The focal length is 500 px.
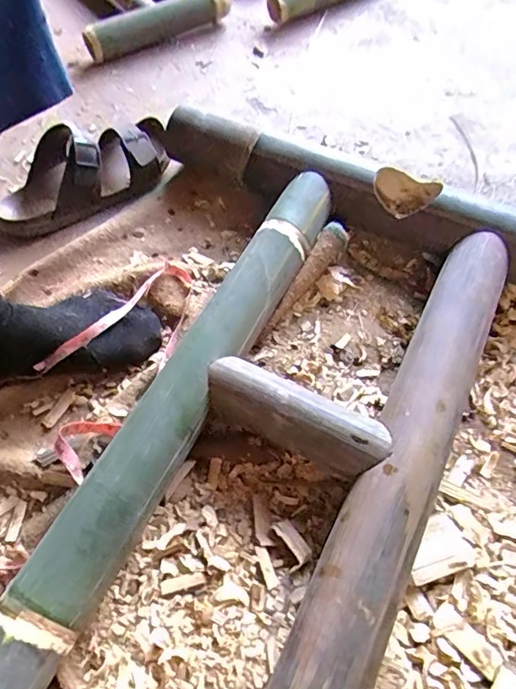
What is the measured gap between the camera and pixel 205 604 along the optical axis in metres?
0.412

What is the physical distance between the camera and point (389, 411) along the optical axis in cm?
43.4

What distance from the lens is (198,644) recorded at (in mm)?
396

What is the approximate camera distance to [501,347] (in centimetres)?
52.3

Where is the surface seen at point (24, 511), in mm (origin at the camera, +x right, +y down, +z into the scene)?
(-215, 154, 458)

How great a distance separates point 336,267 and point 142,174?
0.292 m

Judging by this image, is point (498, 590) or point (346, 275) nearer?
point (498, 590)

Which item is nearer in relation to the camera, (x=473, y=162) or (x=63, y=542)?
(x=63, y=542)

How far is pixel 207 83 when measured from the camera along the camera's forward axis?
0.821 m

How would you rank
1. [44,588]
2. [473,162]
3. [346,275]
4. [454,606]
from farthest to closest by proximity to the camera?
[473,162], [346,275], [454,606], [44,588]

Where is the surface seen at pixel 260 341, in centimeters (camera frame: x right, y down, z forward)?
(0.3, -0.3, 54.9)

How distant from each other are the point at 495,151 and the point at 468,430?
1.398ft

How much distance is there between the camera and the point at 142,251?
2.059ft

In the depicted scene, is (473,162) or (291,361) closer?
(291,361)

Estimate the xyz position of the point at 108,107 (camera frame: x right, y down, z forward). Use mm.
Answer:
(-237, -376, 790)

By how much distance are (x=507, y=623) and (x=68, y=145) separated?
2.219 feet

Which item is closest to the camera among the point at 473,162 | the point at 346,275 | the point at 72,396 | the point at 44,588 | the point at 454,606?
the point at 44,588

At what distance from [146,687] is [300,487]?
0.197m

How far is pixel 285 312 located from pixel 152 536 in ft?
0.866

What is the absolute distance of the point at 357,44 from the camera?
2.868 feet

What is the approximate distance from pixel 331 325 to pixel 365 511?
226mm

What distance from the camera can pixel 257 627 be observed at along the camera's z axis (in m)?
0.399

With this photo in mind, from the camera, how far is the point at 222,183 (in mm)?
658
